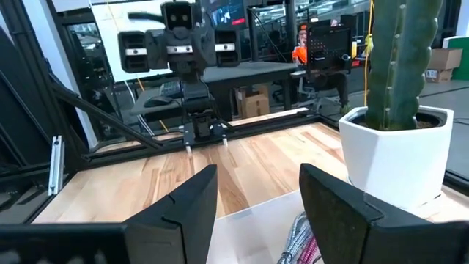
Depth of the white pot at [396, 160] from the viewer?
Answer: 30.7 centimeters
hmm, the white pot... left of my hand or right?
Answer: right
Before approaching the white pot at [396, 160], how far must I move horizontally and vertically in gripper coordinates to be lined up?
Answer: 19.4 centimeters to the right, then 8.6 centimeters down
